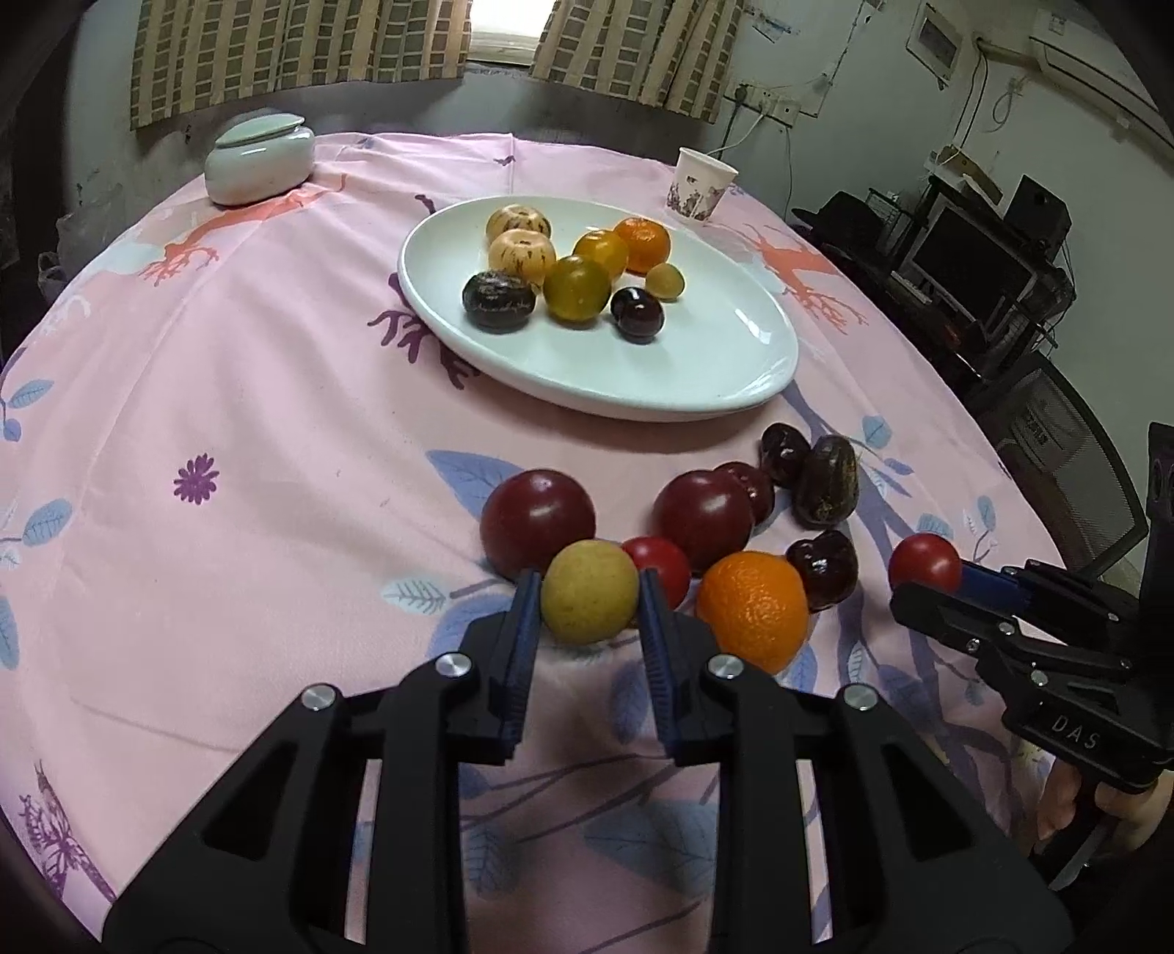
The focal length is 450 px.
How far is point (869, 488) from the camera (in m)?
0.24
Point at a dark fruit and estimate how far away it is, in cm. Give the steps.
Pixel: (540, 511)
Opposite edges: (486, 553), (580, 486)
Size in pixels = √((580 − 486)² + (553 − 486)²) = 115 px
Actual size ≈ 3.8 cm
Distance = focal length × actual size ÷ size in pixels = 450 × 3.8 ÷ 115 = 14.9 cm
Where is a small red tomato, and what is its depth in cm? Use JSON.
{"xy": [658, 555], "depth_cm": 14.8}
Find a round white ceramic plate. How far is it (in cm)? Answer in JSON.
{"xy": [723, 352], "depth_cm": 27.7}
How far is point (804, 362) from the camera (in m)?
0.31
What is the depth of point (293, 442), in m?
0.17
